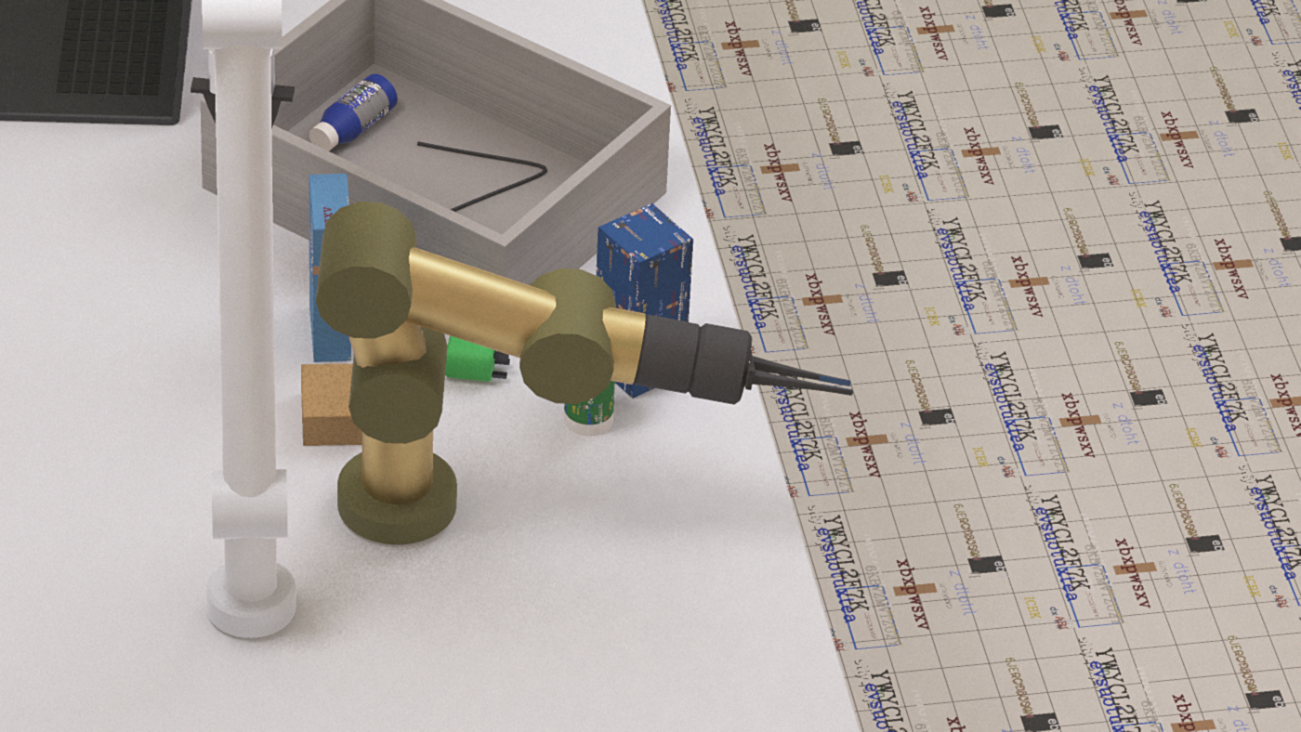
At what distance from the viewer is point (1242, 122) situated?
6815mm

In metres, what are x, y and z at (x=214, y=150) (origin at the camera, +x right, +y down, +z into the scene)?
(-0.465, -0.230, 5.367)

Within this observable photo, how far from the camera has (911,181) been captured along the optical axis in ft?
21.942

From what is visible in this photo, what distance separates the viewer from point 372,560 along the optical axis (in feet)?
16.340

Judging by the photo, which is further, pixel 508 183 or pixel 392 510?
pixel 508 183

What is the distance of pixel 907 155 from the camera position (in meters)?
6.730

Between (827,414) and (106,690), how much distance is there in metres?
1.690

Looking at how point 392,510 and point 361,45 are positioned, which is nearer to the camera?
point 392,510

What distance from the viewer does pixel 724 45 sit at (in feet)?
22.636

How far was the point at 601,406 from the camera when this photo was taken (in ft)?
16.774

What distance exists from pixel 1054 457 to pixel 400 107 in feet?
3.776

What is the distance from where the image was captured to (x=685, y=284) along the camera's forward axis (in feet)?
16.826

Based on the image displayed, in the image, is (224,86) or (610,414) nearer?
(224,86)

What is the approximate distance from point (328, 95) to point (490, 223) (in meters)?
0.277

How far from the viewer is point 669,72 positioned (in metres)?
6.847

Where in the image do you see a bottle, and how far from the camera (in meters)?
(354,112), 5.455 meters

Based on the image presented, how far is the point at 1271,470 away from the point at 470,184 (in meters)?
1.326

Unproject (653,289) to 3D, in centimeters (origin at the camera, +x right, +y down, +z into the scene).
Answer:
(0.3, -7.8, 510.0)
